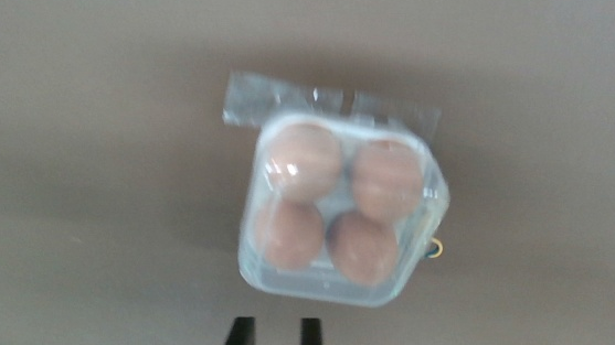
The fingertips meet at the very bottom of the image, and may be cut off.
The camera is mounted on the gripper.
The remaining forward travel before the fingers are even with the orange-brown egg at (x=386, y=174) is 7.8 centimetres.
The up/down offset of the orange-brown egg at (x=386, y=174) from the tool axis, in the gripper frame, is 6.0 centimetres up.
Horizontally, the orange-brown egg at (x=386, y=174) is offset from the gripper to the right.
